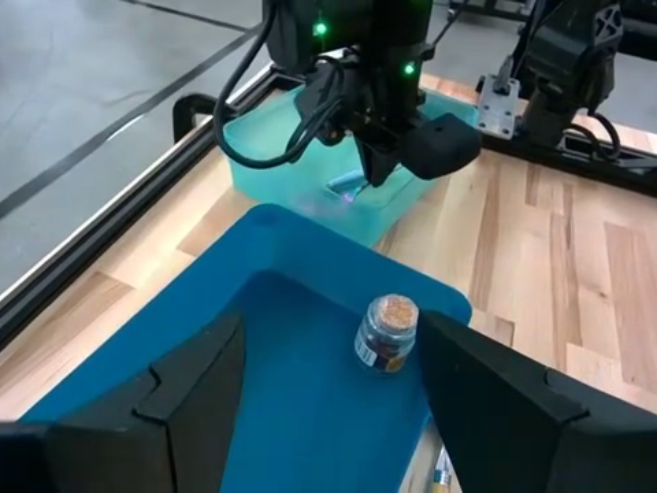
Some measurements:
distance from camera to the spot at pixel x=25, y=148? 191.9 cm
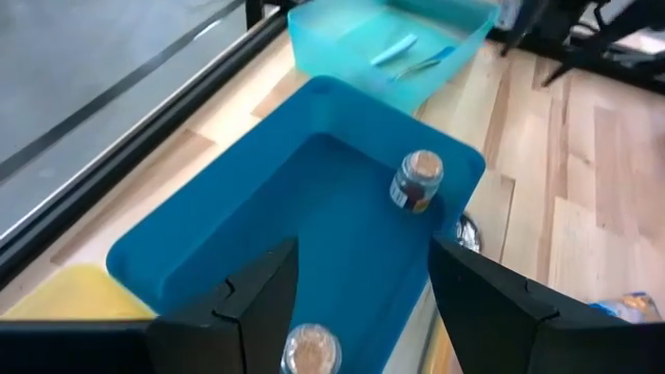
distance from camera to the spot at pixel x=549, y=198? 36.4 cm
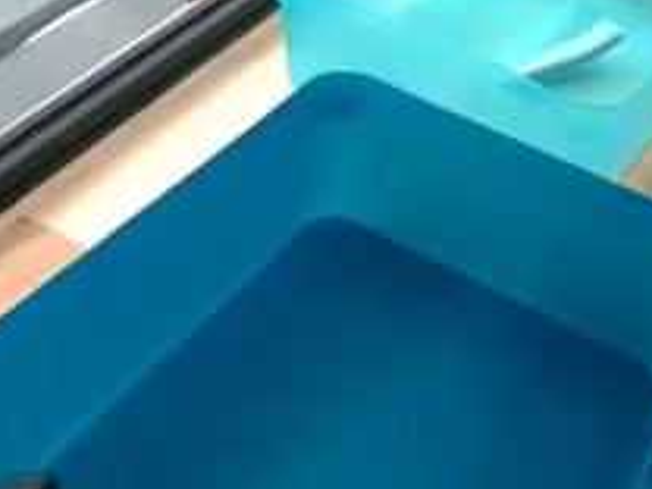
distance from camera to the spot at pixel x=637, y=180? 50.7 cm
